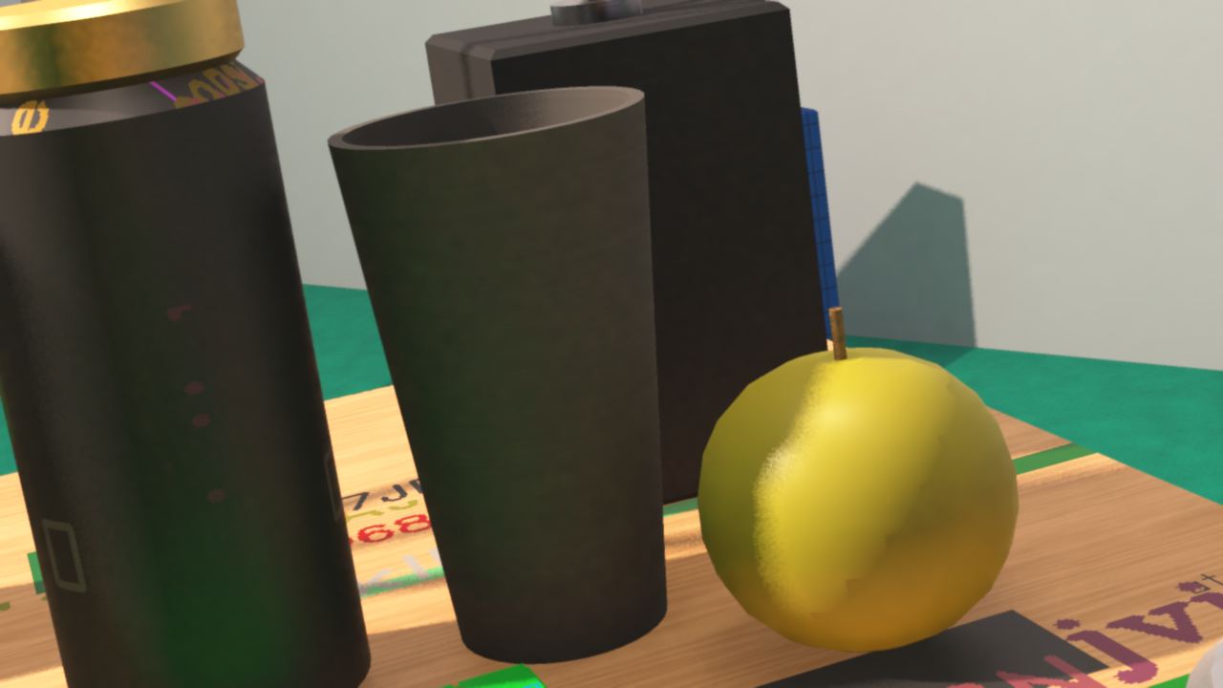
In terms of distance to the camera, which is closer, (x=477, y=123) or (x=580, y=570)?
(x=580, y=570)

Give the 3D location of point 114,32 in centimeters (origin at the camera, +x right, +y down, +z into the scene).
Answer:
(-8.7, -5.4, 33.1)

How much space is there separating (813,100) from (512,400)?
2.878 metres

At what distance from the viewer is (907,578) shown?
1.152 ft

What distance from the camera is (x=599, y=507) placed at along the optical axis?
385mm

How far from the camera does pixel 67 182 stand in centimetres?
33.3

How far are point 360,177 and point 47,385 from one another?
0.071 metres

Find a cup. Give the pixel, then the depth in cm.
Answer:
(523, 355), 37.0 cm

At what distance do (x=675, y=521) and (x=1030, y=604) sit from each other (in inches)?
4.08

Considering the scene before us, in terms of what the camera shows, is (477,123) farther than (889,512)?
Yes

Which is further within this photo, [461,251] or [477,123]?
[477,123]

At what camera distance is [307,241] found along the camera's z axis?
4289 millimetres

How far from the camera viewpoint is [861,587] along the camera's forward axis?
35.2cm

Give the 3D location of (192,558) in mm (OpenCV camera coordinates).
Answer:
(-78, 40, 352)

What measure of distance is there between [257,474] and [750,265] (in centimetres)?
15.8

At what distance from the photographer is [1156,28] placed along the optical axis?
273.7 cm

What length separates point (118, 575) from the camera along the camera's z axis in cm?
35.3

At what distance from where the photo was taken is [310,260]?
4.302 metres
